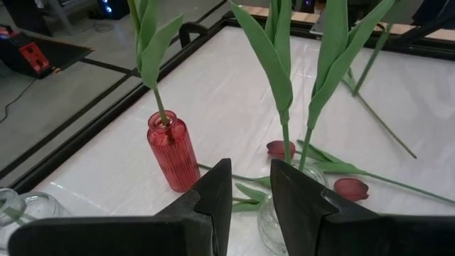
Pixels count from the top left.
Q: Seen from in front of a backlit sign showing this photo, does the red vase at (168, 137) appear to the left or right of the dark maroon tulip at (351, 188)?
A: left
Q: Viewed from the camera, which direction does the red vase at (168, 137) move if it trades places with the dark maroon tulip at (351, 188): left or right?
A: right
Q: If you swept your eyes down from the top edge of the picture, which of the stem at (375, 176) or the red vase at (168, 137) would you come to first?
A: the red vase
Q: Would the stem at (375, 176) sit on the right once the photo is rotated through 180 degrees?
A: no
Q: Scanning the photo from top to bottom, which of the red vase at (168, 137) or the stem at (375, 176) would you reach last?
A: the stem
